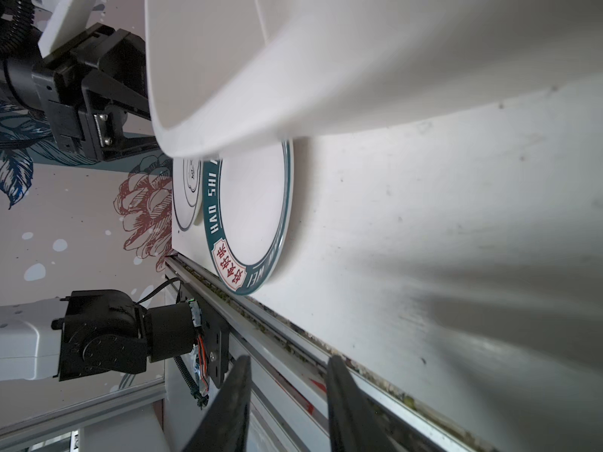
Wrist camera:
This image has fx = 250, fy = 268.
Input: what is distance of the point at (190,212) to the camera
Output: 385mm
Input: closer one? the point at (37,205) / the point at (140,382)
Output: the point at (37,205)
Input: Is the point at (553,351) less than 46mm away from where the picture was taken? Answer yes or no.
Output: no
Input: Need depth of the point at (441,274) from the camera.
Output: 101mm
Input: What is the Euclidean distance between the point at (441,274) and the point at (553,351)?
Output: 34mm
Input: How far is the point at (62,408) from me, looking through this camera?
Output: 504mm
